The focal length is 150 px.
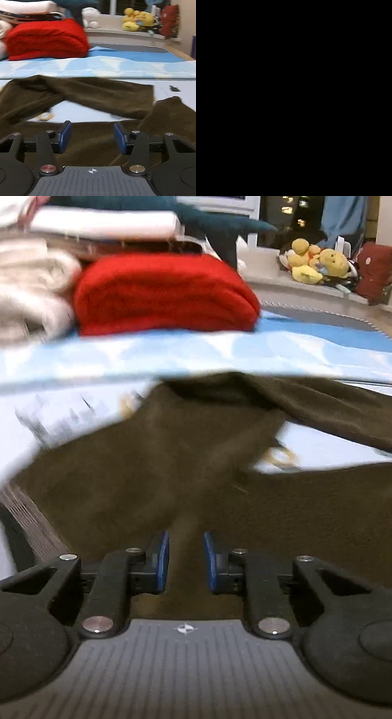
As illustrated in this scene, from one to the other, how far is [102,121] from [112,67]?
0.475m

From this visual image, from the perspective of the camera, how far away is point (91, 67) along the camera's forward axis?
83.7 centimetres

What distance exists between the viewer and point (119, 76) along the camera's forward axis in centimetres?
76.5

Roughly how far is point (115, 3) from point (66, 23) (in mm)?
1428

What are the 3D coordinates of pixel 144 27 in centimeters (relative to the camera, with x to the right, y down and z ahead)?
(48.4, -72.6, 138.7)

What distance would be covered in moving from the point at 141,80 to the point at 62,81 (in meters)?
0.416

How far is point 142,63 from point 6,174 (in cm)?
105.2

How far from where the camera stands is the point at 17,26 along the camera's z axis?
0.779 meters

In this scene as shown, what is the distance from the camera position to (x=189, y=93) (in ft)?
2.197

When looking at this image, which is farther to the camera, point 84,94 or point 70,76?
point 70,76

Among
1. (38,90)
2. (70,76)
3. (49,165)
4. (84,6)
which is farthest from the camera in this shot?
(84,6)

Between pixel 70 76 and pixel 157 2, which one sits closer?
pixel 70 76

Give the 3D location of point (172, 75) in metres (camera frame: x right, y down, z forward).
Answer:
(0.457, -0.132, 0.840)

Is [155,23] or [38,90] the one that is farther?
[155,23]

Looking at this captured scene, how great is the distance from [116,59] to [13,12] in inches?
31.08

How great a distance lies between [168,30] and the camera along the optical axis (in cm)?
129.9

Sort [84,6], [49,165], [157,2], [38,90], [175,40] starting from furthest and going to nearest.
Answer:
[157,2] > [175,40] > [84,6] > [38,90] > [49,165]

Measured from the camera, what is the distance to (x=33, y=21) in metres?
0.832

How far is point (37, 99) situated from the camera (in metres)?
0.504

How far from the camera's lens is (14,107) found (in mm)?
445

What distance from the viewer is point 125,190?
0.047 meters

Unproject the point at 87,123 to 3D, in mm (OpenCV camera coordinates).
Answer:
(-30, 74, 431)

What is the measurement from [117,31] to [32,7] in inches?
32.56
